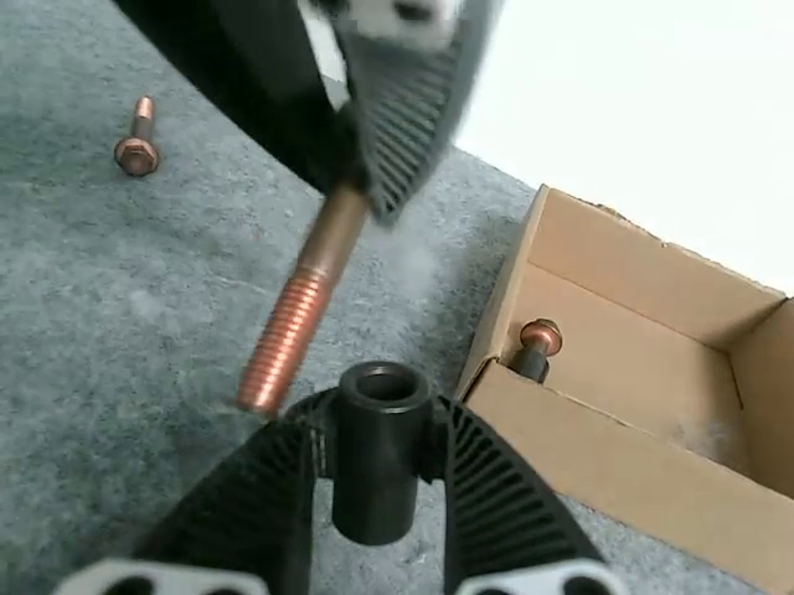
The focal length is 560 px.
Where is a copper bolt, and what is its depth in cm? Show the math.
Pixel: (304, 298)
Edges: (253, 410), (355, 189)
Span in pixels = sqrt((355 - 253)**2 + (410 - 189)**2) = 243 px
True span ~ 4.8 cm
Distance = focal length * true span / span in pixels = 560 * 4.8 / 243 = 11.1 cm
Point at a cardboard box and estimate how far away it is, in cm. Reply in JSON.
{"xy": [660, 420], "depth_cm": 27.4}
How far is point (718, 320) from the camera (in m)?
0.325
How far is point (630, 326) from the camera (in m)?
0.326
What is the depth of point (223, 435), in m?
0.198
